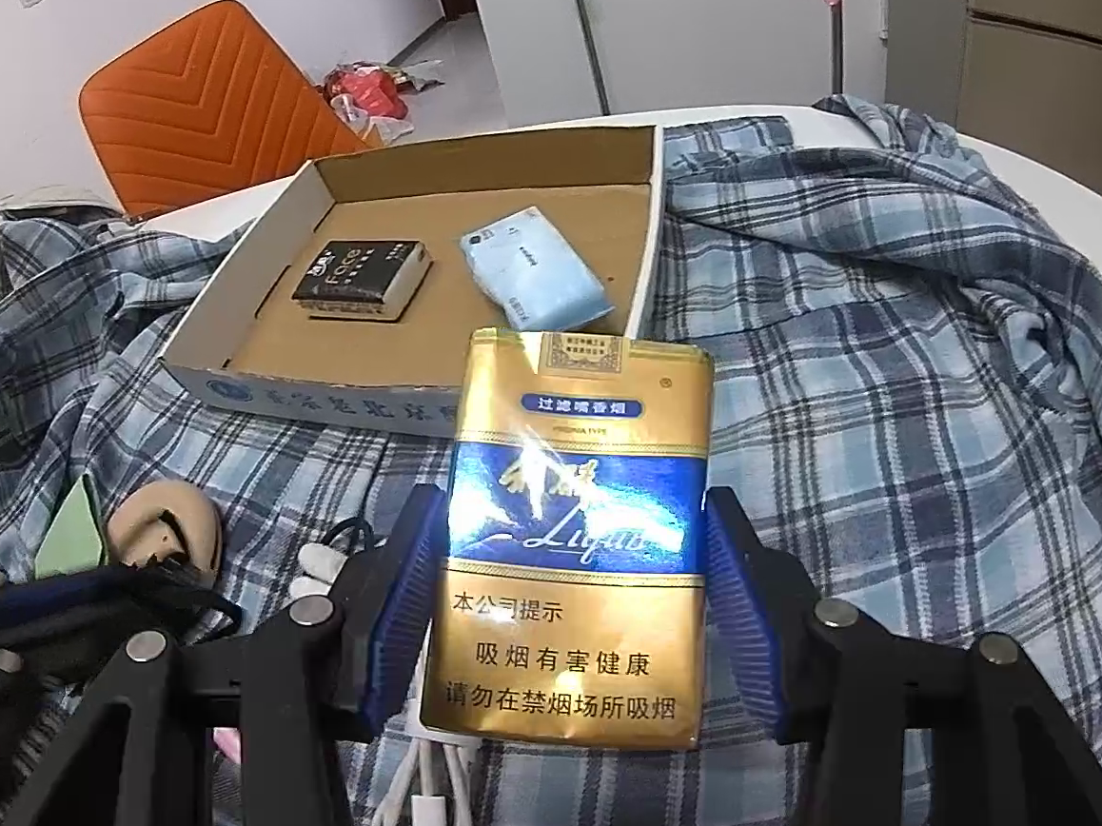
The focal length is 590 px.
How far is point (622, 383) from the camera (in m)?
0.124
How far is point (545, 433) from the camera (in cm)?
12.0
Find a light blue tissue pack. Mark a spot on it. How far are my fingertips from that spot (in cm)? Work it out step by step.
Where the fingertips would meet: at (570, 509), depth ≈ 12.9 cm
Light blue tissue pack: at (522, 265), depth ≈ 25.9 cm
Ahead = object depth - fingertip depth = 25.9 - 12.9 = 13.0 cm
Right of the fingertips ≈ -2.0 cm
Down from the fingertips ≈ -7.4 cm
Total distance = √(ahead² + right² + down²) = √(13.0² + (-2.0)² + (-7.4)²) = 15.1 cm
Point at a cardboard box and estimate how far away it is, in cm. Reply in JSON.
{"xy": [247, 350], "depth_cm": 30.6}
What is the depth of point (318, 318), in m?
0.310
